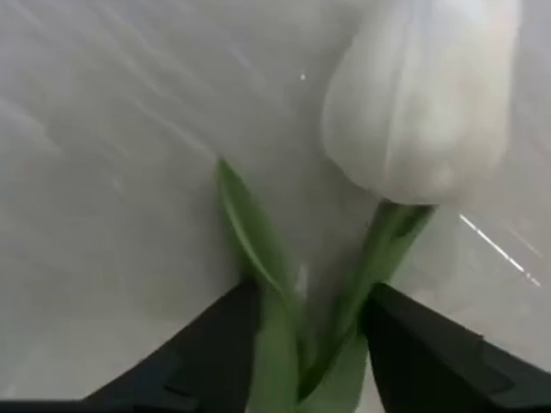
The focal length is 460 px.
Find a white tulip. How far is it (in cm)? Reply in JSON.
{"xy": [416, 100], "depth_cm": 8.2}
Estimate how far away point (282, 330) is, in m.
0.103
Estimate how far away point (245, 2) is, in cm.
9.6
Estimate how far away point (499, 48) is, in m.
0.085
